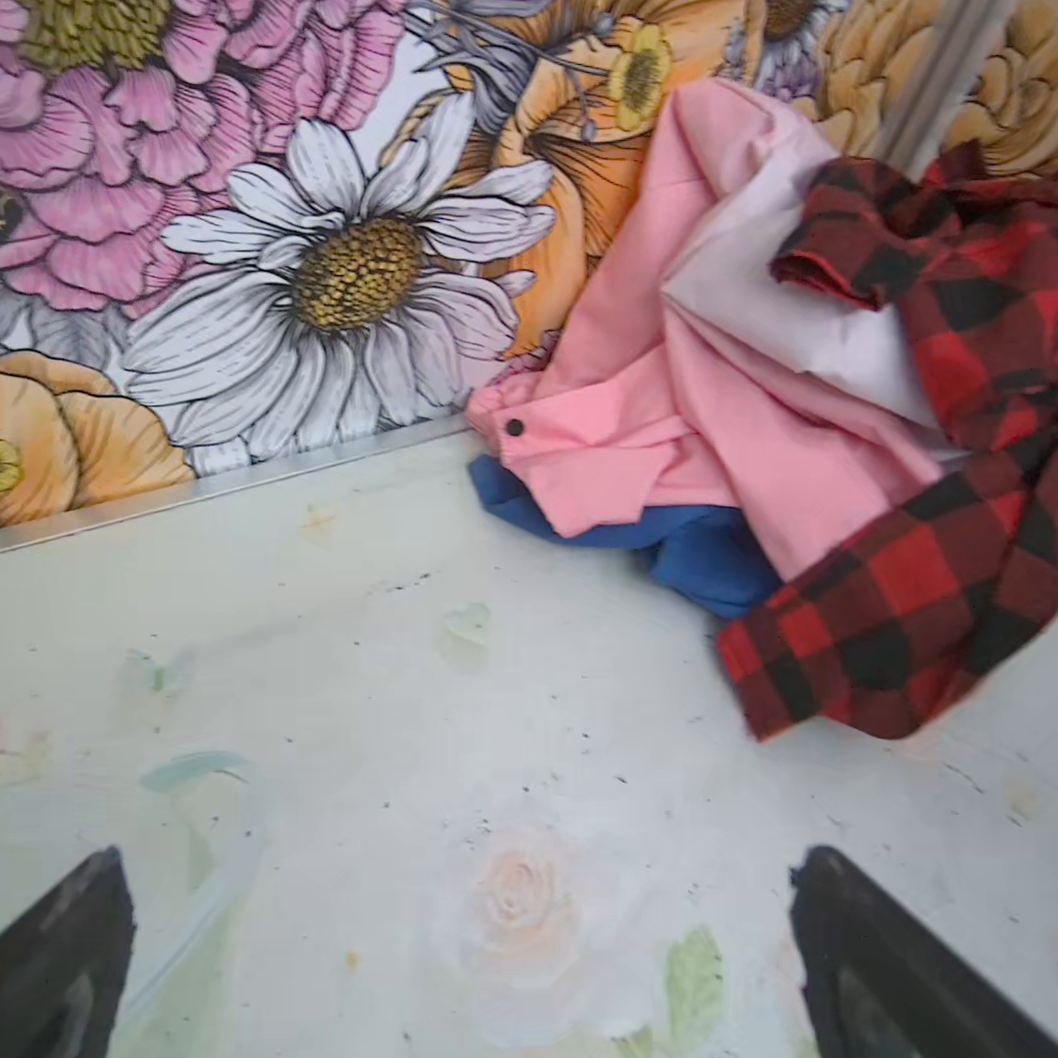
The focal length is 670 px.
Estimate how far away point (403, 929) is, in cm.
33.1
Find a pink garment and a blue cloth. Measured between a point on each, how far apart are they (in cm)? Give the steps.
Pink garment: pixel (661, 415), depth ≈ 49.2 cm
Blue cloth: pixel (701, 549), depth ≈ 47.4 cm
Offset in the image plane ≈ 9.3 cm
Depth offset = 49.2 - 47.4 = 1.8 cm
Total distance = sqrt(offset in the image plane^2 + depth offset^2) = sqrt(9.3^2 + 1.8^2) = 9.5 cm
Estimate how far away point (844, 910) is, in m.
0.086
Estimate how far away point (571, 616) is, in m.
0.477
